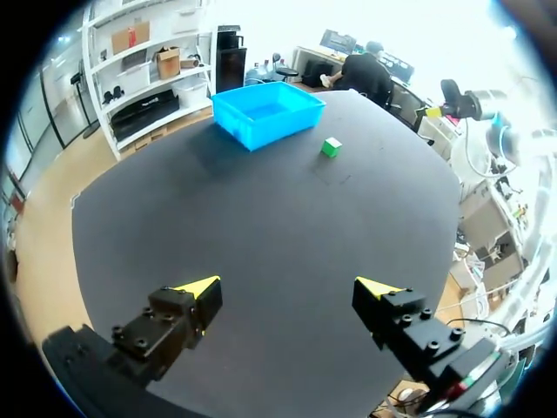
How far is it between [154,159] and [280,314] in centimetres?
37.1

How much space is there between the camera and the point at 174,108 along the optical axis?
1299 millimetres

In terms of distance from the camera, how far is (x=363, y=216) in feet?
1.016

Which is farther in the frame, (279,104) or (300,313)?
(279,104)

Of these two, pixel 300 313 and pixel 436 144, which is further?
pixel 436 144

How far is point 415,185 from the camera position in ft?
1.334

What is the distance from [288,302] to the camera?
8.42 inches

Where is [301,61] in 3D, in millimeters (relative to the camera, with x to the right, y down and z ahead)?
(224, -2310, 2080)

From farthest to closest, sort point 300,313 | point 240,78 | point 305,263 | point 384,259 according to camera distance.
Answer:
point 240,78 > point 384,259 > point 305,263 > point 300,313

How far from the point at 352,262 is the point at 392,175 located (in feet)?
0.909

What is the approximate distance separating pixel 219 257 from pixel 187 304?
17.1cm

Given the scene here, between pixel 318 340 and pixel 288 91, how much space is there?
0.559 metres

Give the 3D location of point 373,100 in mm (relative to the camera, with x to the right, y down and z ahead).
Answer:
(914, -1183, 1504)

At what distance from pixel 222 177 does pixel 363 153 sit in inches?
13.35

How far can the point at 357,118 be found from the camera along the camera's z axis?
1.760 feet

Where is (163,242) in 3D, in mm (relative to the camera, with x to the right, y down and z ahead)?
(-180, 43, 221)

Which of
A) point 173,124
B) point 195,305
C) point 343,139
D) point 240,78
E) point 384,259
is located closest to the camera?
point 195,305

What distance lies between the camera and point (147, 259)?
0.663 feet

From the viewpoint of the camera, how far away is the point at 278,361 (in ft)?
0.554

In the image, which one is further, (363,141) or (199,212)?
(363,141)

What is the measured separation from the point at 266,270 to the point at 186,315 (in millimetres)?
174

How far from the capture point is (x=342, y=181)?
34.6 cm

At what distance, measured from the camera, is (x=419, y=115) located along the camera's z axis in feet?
3.454
